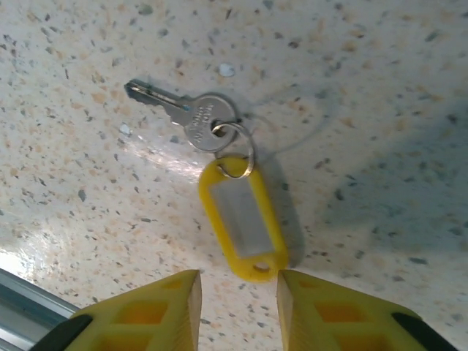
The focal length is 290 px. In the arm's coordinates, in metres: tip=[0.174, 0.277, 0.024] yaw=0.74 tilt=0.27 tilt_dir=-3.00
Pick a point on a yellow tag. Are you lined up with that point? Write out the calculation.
Yellow tag: pixel (238, 206)
Where the gripper would land: (247, 261)
Error right in the picture ≈ -0.003 m
Error up in the picture ≈ 0.022 m
Picture right, in the arm's axes = (cos(yaw), sin(yaw)) = (cos(0.74), sin(0.74)) = (0.738, 0.674)
Picture up, in the arm's axes = (-sin(yaw), cos(yaw)) = (-0.674, 0.738)
Move = error right · picture right + error up · picture up = -0.003 · (0.738, 0.674) + 0.022 · (-0.674, 0.738) = (-0.017, 0.014) m
New position = tip + move = (0.174, 0.277) + (-0.017, 0.014) = (0.157, 0.291) m
Length of the move = √((-0.017)² + 0.014²) = 0.022 m
Lined up (within 0.02 m)? 0.022 ≥ 0.02, so no
